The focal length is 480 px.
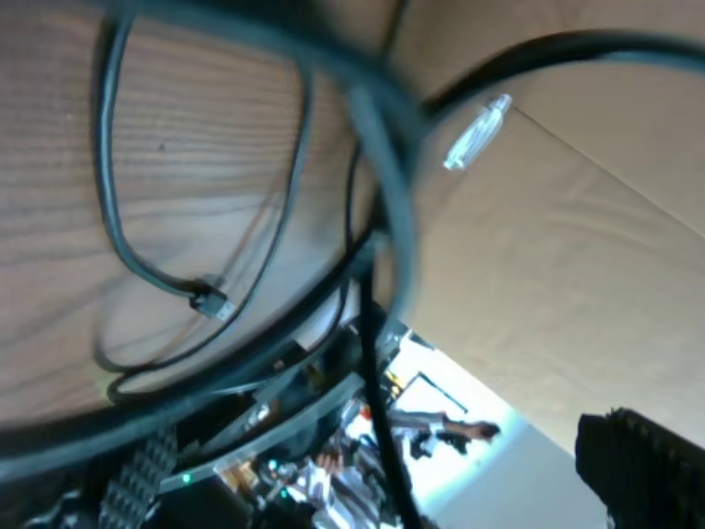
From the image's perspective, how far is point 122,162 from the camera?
0.160 meters

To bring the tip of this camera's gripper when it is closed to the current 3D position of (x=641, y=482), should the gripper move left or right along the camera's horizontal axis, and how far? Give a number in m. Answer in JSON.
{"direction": "right", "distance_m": 0.041}

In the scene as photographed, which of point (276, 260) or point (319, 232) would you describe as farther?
point (319, 232)

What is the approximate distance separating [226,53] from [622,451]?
0.164m

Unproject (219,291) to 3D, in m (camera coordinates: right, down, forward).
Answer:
(-0.075, 0.015, 0.275)

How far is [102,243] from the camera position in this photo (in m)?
0.178

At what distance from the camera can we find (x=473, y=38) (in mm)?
382

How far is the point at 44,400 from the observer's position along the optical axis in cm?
21.2

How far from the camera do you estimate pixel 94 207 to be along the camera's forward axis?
0.537 ft

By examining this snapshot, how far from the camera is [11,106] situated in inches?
4.66

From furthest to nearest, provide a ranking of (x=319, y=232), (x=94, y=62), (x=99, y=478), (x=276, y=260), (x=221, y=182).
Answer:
(x=319, y=232) → (x=276, y=260) → (x=221, y=182) → (x=94, y=62) → (x=99, y=478)

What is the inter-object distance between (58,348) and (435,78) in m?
0.307

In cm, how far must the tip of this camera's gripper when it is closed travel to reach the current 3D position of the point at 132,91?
12.1

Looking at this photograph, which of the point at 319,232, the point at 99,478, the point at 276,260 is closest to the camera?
the point at 99,478

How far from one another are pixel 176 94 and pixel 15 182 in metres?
0.055

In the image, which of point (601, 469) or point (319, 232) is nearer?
point (601, 469)

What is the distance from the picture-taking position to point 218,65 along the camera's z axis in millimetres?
167

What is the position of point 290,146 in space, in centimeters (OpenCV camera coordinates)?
(-3.2, -6.1, 24.9)

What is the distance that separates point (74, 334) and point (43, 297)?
0.110 feet

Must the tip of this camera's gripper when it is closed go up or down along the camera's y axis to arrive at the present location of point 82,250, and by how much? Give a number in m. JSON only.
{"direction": "up", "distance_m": 0.039}

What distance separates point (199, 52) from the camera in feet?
0.511

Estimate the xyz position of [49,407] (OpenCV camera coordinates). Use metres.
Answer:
(-0.136, 0.064, 0.219)

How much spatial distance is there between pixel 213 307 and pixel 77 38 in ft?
0.559

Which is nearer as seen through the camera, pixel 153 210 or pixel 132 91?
pixel 132 91

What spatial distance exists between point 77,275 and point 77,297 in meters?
0.013

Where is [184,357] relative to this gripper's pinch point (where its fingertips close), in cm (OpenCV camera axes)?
(-11.3, 2.7, 21.9)

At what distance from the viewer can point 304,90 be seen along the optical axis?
224 mm
